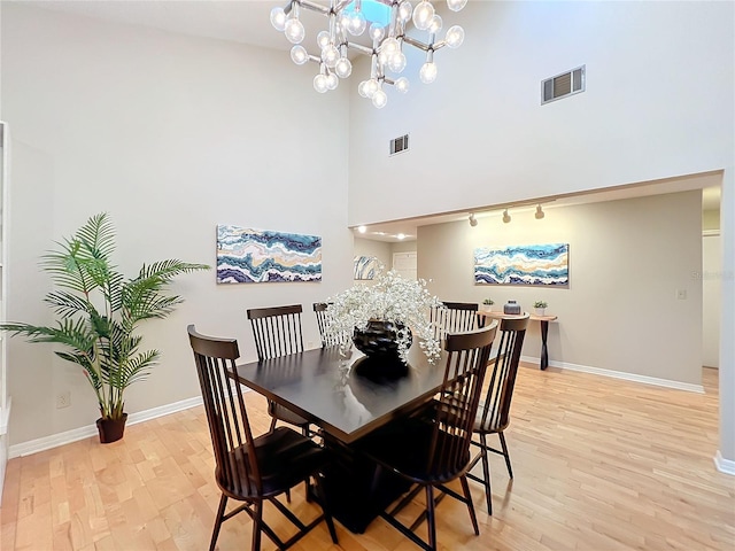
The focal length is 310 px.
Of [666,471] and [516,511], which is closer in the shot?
[516,511]

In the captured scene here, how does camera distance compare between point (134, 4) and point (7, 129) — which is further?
point (134, 4)

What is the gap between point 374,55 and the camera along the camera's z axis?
6.93 feet

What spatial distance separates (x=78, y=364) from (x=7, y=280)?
787 mm

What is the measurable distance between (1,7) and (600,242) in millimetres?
6409

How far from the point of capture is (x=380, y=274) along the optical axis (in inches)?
83.7

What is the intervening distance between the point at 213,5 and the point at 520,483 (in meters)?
4.58

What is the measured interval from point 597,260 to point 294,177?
167 inches

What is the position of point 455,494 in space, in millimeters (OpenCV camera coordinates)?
(482, 1199, 1727)

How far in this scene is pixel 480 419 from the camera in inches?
75.0

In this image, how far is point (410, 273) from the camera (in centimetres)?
832

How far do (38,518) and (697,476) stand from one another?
4062 mm

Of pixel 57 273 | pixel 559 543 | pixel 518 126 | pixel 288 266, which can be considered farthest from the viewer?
pixel 288 266

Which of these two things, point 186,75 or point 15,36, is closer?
point 15,36

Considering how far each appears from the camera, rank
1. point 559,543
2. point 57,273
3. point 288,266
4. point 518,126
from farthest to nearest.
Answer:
point 288,266, point 518,126, point 57,273, point 559,543

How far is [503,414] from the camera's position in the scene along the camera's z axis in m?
1.90

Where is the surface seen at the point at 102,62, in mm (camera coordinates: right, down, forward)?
(-2275, -1831, 2707)

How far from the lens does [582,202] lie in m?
4.39

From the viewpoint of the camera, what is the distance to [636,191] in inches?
142

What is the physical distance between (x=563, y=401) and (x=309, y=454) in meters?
3.02

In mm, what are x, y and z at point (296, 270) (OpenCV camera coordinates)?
(-900, -66, 4016)

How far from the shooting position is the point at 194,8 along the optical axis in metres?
2.86

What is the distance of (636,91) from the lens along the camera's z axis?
2529mm
